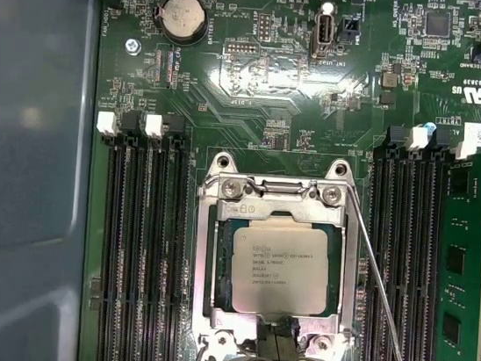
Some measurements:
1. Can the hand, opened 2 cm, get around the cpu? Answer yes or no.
no
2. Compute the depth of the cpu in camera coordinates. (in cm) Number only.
15.7
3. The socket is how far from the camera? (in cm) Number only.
16.3
